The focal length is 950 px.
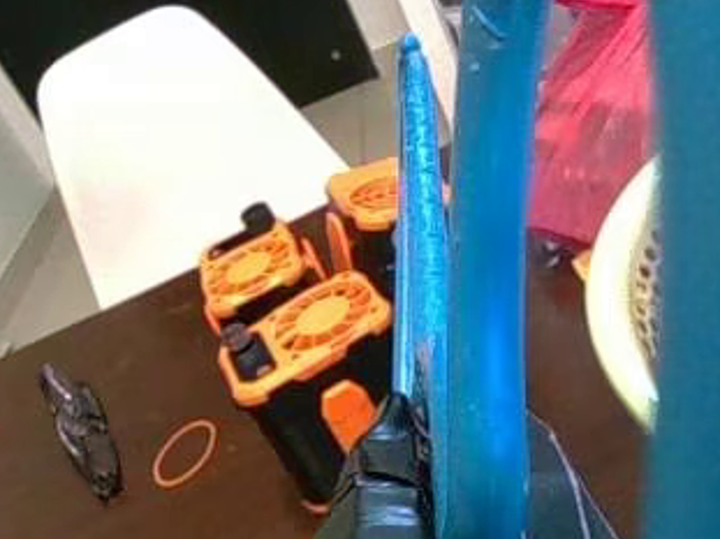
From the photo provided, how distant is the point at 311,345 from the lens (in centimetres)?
42.6

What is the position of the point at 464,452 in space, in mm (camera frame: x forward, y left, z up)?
(69, -8, -13)

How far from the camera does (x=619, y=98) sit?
1.584ft

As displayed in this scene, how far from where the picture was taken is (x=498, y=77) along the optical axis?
0.223ft

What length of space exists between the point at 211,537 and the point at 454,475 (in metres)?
0.43

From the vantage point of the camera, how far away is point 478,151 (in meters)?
0.07

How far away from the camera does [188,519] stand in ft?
1.62

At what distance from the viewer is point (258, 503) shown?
1.576 feet

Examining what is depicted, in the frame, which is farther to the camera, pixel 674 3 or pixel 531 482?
pixel 531 482

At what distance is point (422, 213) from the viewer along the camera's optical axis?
129 mm

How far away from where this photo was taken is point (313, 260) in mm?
523

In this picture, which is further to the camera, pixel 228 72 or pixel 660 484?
pixel 228 72

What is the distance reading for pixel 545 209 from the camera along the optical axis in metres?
0.52

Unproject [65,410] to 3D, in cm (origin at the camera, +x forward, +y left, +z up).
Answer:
(58.2, 18.2, -8.7)

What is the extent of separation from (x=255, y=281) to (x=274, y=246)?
0.105ft

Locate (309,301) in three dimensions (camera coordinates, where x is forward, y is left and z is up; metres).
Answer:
(0.459, 0.025, -0.015)

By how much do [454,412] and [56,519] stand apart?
528mm

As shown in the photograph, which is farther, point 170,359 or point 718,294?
point 170,359

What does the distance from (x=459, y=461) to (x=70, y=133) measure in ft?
3.87

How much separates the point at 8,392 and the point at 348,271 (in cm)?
36.8

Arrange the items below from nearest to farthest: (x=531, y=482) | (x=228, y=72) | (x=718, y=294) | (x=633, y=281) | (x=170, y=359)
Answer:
1. (x=718, y=294)
2. (x=531, y=482)
3. (x=633, y=281)
4. (x=170, y=359)
5. (x=228, y=72)

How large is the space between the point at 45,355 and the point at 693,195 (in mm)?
746

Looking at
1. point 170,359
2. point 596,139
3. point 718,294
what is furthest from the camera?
point 170,359
